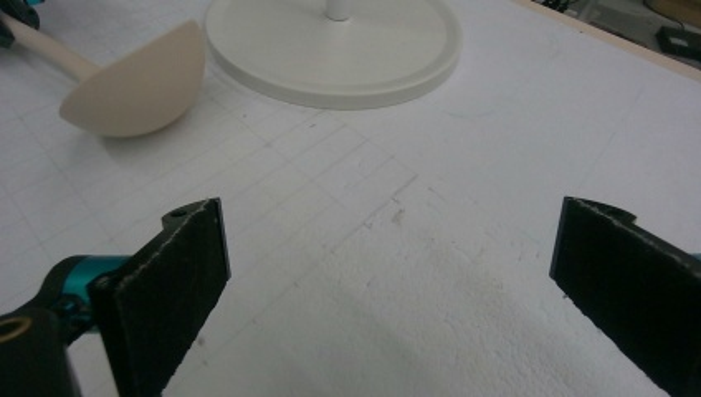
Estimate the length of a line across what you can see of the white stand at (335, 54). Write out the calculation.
Real size ≈ 17.9 cm
Endpoints: (214, 54), (458, 54)
Size in pixels = 458 - 214 = 244 px
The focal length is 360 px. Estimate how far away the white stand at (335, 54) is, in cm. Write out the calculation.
Depth = focal length × real size / size in pixels = 360 × 17.9 / 244 = 26.4 cm
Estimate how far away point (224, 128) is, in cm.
22.1
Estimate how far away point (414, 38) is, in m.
0.277
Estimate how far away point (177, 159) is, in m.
0.203
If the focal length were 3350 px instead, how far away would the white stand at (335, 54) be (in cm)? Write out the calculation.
Depth = focal length × real size / size in pixels = 3350 × 17.9 / 244 = 245.8 cm
